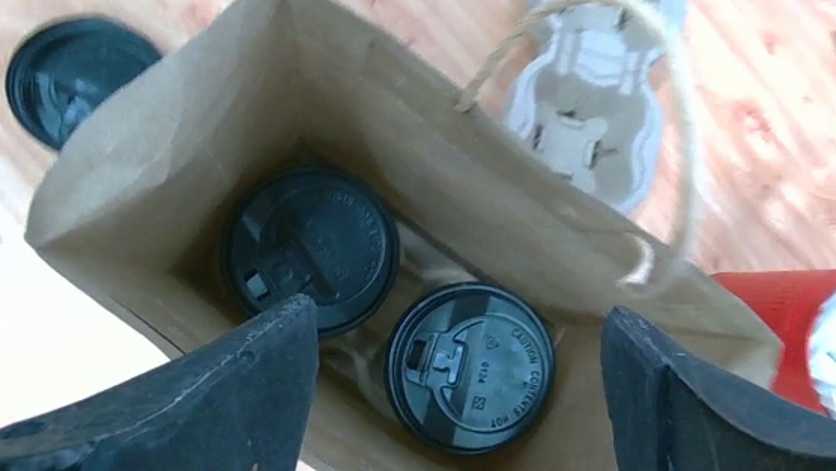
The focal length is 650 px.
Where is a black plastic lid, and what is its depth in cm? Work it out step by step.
Pixel: (469, 360)
Edge pixels: (408, 428), (530, 307)
Apparent size = sqrt((530 - 408)**2 + (428 - 307)**2) = 172 px
Real size ~ 8.6 cm
Distance from the camera = focal length * real size / apparent size = 650 * 8.6 / 172 = 32.5 cm
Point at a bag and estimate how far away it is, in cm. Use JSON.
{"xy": [292, 89], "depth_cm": 26.4}
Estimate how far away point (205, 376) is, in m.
0.095
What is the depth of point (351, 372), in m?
0.393
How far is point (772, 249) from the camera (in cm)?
53.4
